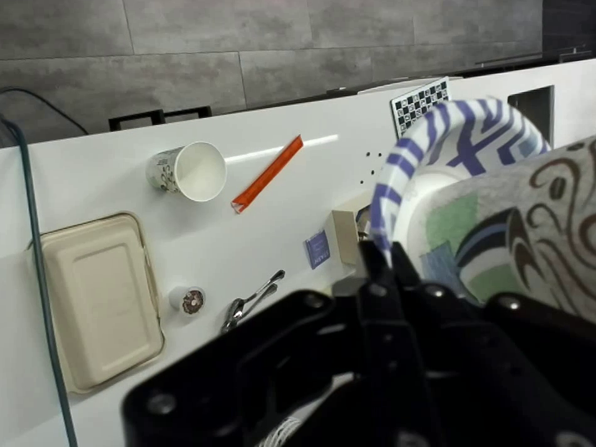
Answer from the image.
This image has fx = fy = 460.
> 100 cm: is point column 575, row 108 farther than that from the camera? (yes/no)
Yes
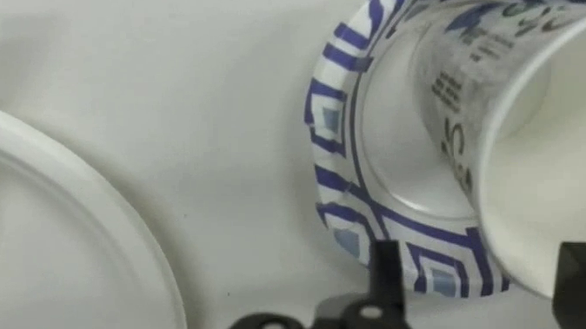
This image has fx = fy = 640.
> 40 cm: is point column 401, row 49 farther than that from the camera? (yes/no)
No
